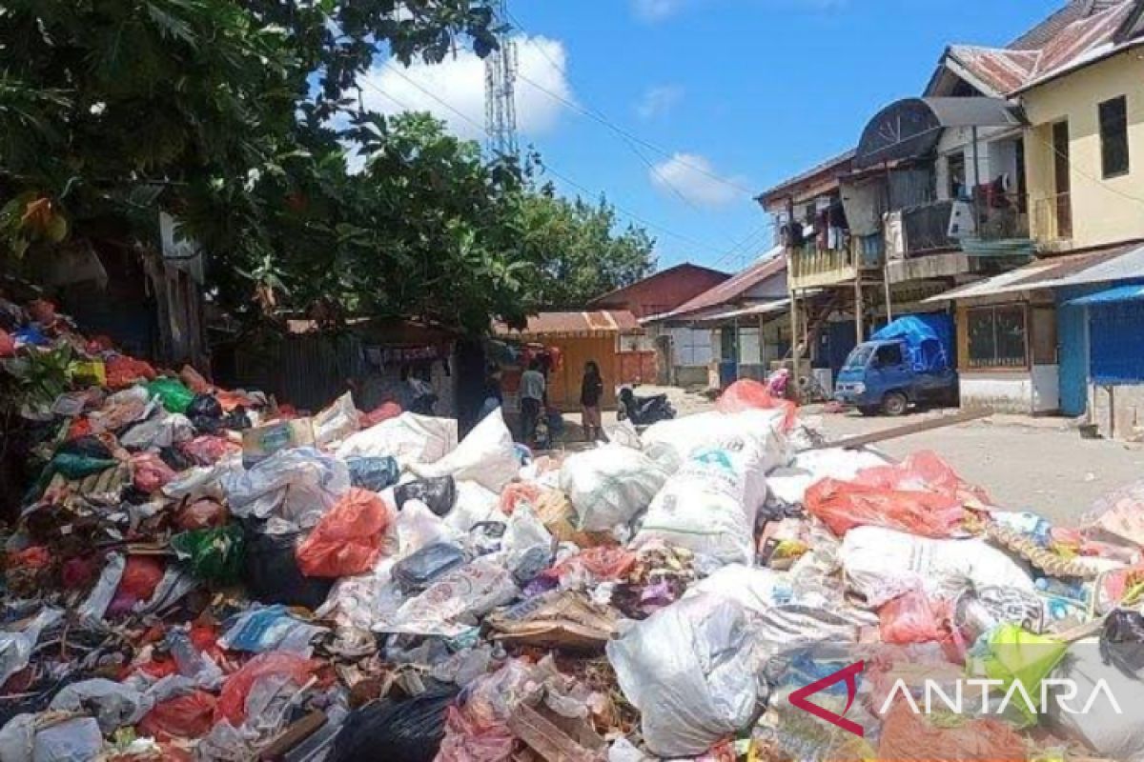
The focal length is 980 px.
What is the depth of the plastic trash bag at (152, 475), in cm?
610.2
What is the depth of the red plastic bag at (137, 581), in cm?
483.2
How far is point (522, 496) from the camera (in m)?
5.480
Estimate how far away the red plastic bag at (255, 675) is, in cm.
385.2
